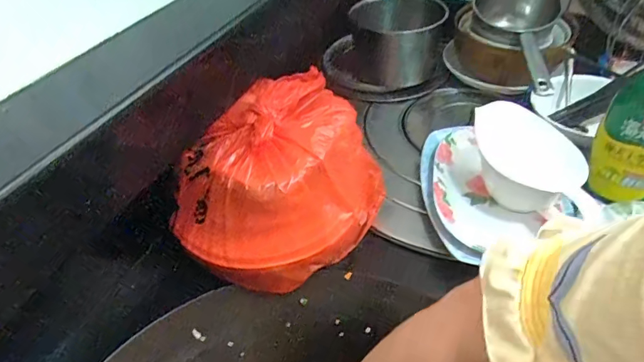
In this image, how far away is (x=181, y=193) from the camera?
1.674 feet

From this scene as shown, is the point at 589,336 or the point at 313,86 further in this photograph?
the point at 313,86

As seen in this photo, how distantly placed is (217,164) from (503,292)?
32.3 cm

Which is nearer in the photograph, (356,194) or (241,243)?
(241,243)

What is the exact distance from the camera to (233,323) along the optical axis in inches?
21.24

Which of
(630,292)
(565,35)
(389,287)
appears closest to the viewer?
(630,292)

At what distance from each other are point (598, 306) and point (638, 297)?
2.1 cm

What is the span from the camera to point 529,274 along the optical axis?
276 mm

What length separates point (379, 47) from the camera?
826 mm

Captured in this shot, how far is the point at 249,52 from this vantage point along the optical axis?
103.2cm

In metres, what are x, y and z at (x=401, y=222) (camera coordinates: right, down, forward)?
(0.109, 0.057, 0.594)

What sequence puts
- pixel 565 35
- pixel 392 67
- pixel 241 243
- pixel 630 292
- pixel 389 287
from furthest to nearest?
pixel 392 67
pixel 565 35
pixel 389 287
pixel 241 243
pixel 630 292

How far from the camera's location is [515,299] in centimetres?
27.4

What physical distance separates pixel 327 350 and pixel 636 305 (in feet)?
1.297

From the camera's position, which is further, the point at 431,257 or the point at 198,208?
the point at 431,257

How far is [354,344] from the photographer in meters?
0.545

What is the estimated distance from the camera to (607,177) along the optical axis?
0.541 m

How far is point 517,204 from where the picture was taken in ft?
1.805

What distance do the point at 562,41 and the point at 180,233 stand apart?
2.211 feet

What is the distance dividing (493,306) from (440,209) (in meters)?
0.303

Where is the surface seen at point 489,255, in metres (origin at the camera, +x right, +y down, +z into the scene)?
(0.113, 0.050, 0.292)

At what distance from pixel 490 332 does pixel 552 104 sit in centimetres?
55.8

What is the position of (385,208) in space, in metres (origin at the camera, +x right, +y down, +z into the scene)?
(0.088, 0.038, 0.601)
